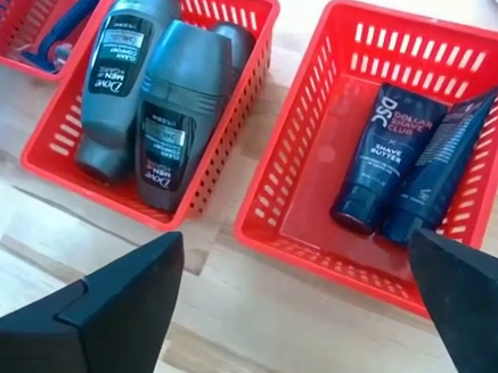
Question: With the blue tube seen at [433, 182] as the reference, is the dark grey deodorant bottle seen at [185, 91] to its left or right in the image?
Answer: Left.

Question: quick one: in the image, would the blue tube seen at [433, 182] go down or up to get to the dark grey deodorant bottle seen at [185, 91]?
Answer: Up.

Question: Moving the gripper 8cm ahead, are its fingertips left short of the dark grey deodorant bottle seen at [185, 91]? Answer yes or no.
Answer: Yes.

